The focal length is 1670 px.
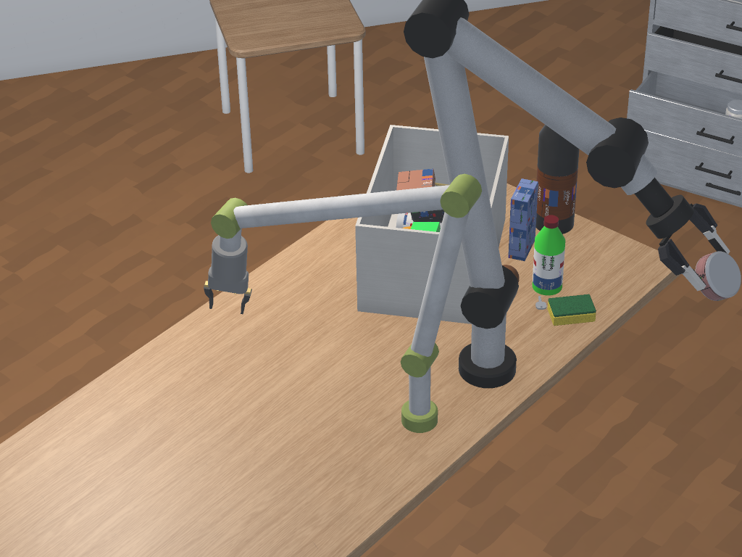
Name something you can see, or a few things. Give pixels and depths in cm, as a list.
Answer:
- can (719,275): 296.1 cm

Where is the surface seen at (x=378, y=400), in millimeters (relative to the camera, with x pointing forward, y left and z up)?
(3258, -15, -238)

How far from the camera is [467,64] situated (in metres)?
2.88

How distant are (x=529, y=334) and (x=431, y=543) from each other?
0.95 m

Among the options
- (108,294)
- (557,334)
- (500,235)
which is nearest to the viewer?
(557,334)

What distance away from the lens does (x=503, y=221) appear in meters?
3.70

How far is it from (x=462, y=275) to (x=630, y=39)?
3.01 meters

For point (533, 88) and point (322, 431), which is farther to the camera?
point (322, 431)

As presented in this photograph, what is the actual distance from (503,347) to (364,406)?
0.30m

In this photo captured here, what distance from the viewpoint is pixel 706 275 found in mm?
2950

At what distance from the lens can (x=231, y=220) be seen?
3.04 meters

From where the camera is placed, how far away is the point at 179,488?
3076 millimetres

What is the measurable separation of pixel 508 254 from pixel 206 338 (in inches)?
27.20

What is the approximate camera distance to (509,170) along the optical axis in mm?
5474

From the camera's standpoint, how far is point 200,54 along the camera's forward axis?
20.015 feet

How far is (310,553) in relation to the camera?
2.94 metres

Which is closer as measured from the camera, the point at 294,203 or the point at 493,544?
the point at 294,203

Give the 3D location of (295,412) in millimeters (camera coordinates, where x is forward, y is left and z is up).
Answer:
(3236, 147, -259)
